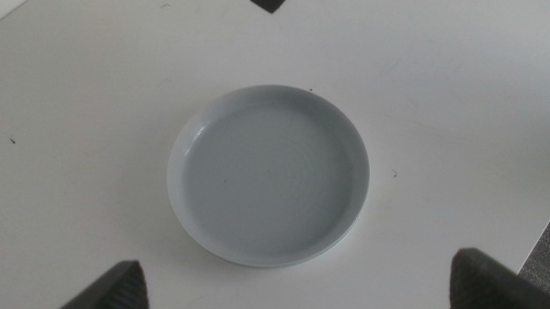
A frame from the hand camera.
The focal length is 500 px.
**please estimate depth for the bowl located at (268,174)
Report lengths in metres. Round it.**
0.48

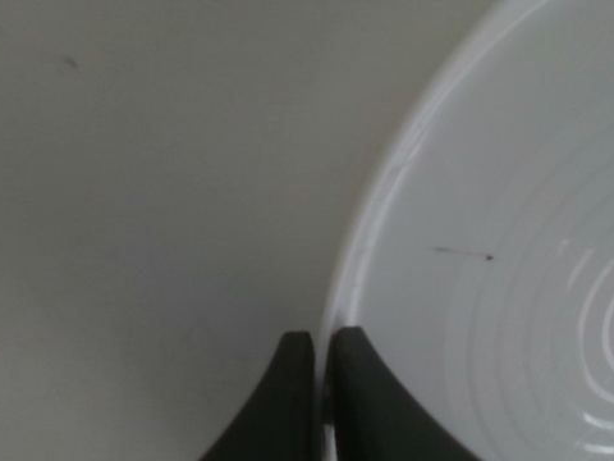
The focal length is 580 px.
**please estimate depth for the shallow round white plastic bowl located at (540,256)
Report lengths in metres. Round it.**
0.13

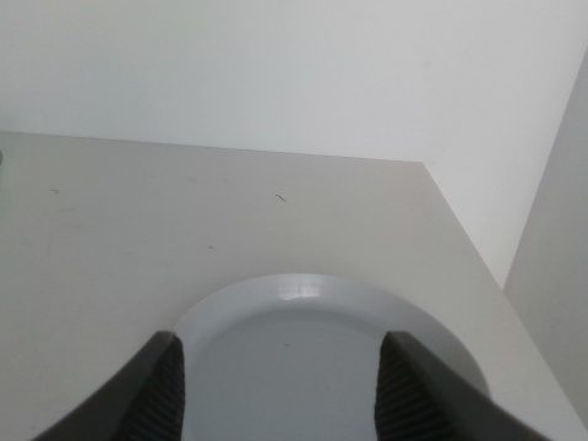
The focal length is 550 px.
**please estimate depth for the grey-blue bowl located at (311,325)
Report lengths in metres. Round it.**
0.37

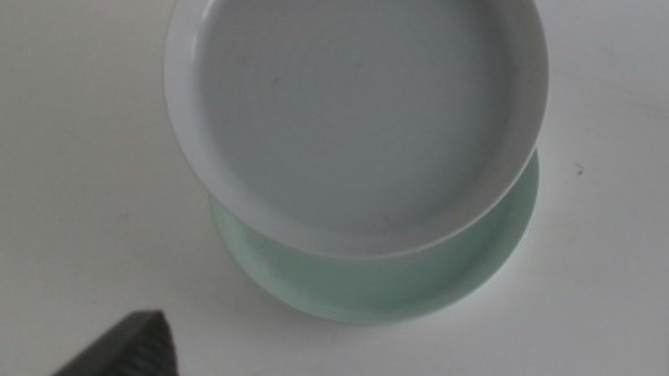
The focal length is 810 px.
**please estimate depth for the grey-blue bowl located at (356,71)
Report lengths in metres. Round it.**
0.39

